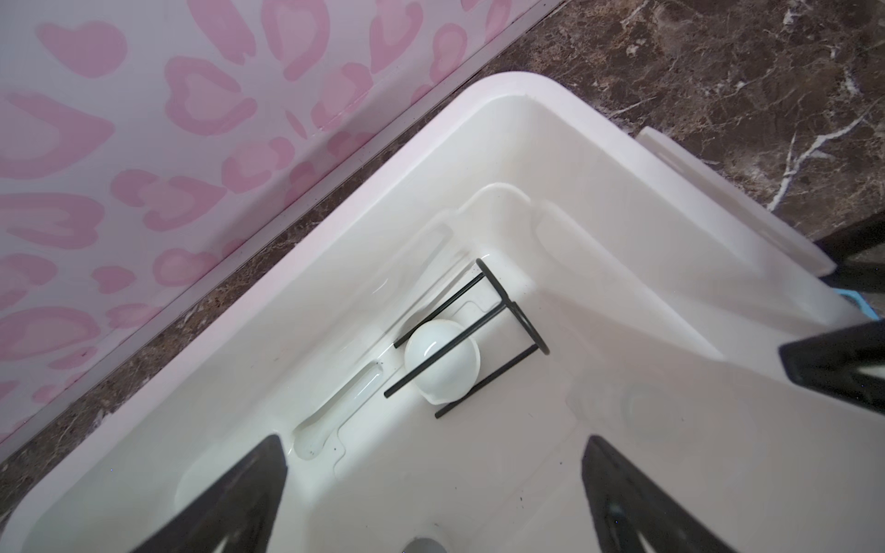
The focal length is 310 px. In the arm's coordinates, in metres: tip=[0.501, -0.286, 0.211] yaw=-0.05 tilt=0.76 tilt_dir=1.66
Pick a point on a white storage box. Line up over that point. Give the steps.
White storage box: at (527, 91)
Going straight down, the gripper lands at: (456, 402)
Error right in the image: about 0.046 m
Error up in the image: about 0.143 m
Image right, in the arm's axes = (cos(yaw), sin(yaw)) = (cos(-0.05), sin(-0.05)) = (0.999, -0.050)
Image up, in the arm's axes = (-sin(yaw), cos(yaw)) = (0.050, 0.999)
Move = error right * image right + error up * image up = 0.046 * (0.999, -0.050) + 0.143 * (0.050, 0.999) = (0.053, 0.141) m
Goal = tip + move = (0.501, -0.286) + (0.053, 0.141) = (0.554, -0.145) m
Length of the move = sqrt(0.053^2 + 0.141^2) = 0.151 m
Already lined up (within 0.02 m)? 0.151 >= 0.02, so no
